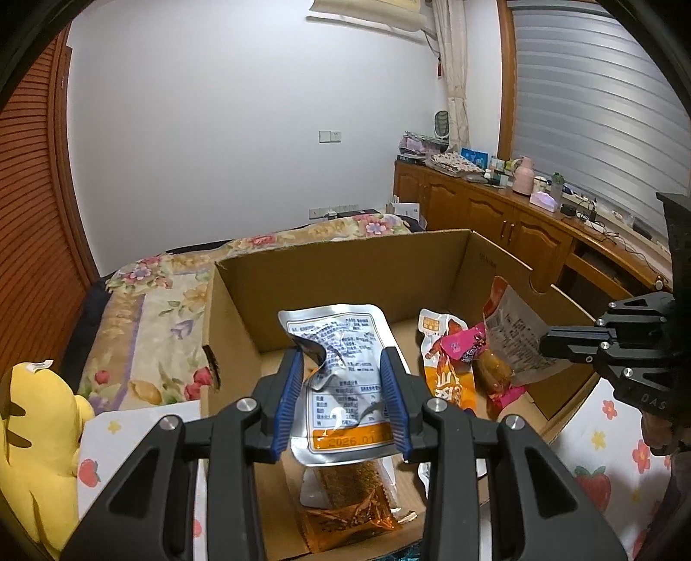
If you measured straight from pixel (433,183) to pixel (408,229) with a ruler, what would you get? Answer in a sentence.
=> It's about 0.69 m.
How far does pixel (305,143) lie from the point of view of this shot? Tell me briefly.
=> 1.67 m from the camera.
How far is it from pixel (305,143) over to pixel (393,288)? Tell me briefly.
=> approx 1.73 m
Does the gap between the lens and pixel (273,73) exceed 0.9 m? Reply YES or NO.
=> YES
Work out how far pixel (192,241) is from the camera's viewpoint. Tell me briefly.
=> 1.70 m.
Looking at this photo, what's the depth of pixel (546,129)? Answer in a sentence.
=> The depth is 1.12 m.
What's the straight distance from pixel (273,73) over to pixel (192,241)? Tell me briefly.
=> Roughly 1.32 m in a straight line.
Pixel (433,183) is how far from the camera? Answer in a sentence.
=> It's roughly 1.70 m from the lens.
